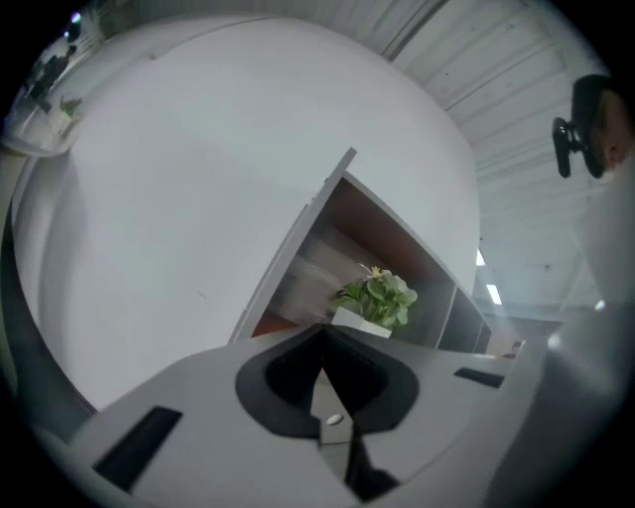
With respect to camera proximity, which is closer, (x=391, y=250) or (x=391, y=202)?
(x=391, y=250)

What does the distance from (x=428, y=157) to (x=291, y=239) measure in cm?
71.0

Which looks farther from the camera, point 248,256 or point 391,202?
point 391,202

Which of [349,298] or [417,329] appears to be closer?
[349,298]

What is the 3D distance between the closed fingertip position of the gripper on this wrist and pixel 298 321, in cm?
17.9

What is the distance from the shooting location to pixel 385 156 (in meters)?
0.387

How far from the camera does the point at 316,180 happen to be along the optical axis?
30.7cm

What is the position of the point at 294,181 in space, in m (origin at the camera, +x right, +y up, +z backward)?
(-0.052, 0.151, -0.291)

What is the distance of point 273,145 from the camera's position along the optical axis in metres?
0.280

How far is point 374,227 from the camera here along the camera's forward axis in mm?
223

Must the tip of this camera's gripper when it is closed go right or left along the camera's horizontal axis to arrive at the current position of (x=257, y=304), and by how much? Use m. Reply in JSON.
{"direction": "left", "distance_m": 0.062}

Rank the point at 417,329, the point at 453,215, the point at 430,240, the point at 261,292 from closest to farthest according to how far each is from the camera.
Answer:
the point at 261,292 < the point at 417,329 < the point at 430,240 < the point at 453,215

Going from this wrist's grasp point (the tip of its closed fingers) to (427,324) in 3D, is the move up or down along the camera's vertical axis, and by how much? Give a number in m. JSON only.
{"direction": "down", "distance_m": 0.091}

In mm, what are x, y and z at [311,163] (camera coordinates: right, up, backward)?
(-18, 202, -306)

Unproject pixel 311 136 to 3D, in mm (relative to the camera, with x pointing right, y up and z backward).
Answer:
(-20, 285, -310)

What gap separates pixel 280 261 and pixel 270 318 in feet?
0.556

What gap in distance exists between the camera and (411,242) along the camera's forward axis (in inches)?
8.07

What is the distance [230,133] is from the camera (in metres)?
0.249

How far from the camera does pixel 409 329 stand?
0.905ft

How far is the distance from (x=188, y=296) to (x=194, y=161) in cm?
26.7

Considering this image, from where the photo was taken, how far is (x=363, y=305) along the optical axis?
207 mm

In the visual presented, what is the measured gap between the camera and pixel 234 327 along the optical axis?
0.238m

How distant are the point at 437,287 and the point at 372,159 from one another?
366mm

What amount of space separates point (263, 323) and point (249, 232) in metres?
0.167

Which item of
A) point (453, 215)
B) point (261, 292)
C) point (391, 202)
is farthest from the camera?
point (453, 215)

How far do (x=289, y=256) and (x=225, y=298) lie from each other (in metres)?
0.190

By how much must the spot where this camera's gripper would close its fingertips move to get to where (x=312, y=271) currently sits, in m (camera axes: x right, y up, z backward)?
(-0.021, 0.019, -0.171)
